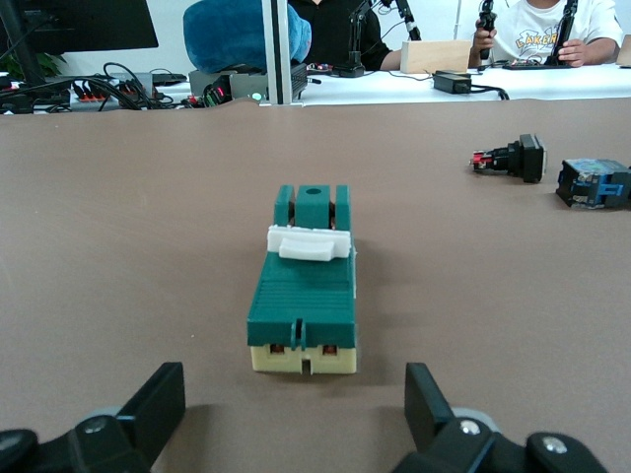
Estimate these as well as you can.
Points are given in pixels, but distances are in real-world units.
How far apart, point to point, are pixel 505,320 and pixel 19,102? No need to be exact.

Somewhere around 39 inches.

nearer the camera? pixel 19,102 or pixel 505,320

Should be pixel 505,320.

Find how much deeper pixel 575,113 is than pixel 166,437 in this image. No need to be exact.

Just about 19 inches.

